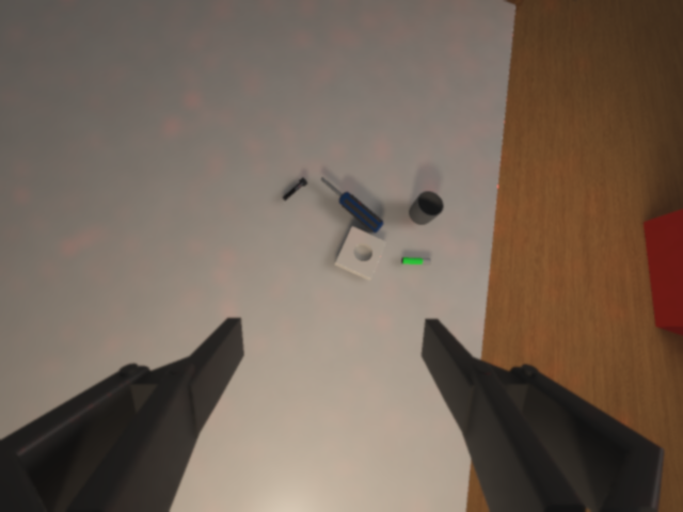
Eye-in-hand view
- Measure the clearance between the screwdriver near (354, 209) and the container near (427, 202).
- About 2.0 in.
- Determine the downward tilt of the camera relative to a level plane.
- About 71 degrees.
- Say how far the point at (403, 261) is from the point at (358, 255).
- About 2.7 in.
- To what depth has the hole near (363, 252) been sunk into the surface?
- About 0.3 in.
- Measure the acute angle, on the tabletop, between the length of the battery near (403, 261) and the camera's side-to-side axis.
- About 0 degrees.
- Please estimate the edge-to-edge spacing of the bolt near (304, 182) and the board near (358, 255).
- About 3.8 in.
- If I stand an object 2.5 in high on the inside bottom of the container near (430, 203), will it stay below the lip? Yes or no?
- No.
